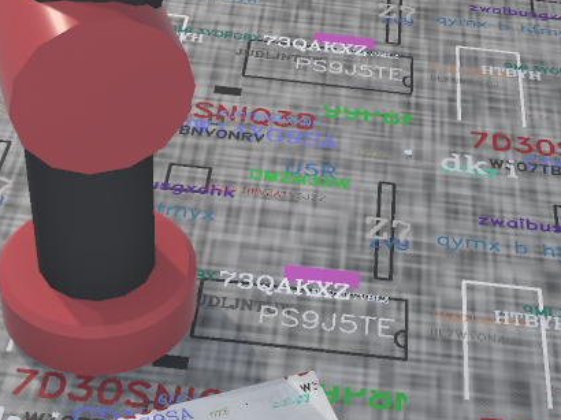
### How much distance lies between the surface at (260, 319) and the surface at (99, 201), point to point?
A) 0.126 m
B) 0.059 m
A

### How much distance lies between the surface at (58, 133) and the surface at (439, 301), point to point?
A) 0.244 m
B) 0.499 m
A

### How much distance lies between the surface at (4, 125) and the surface at (116, 385), point to point?
A) 0.068 m
B) 0.147 m
C) 0.216 m
D) 0.100 m
C

### Of the two, the surface at (58, 133) and the surface at (260, 319), which one is farther back?
A) the surface at (260, 319)
B) the surface at (58, 133)
A

### Estimate how far from the lens the surface at (4, 125) is.
A) 0.711 m
B) 1.362 m
A

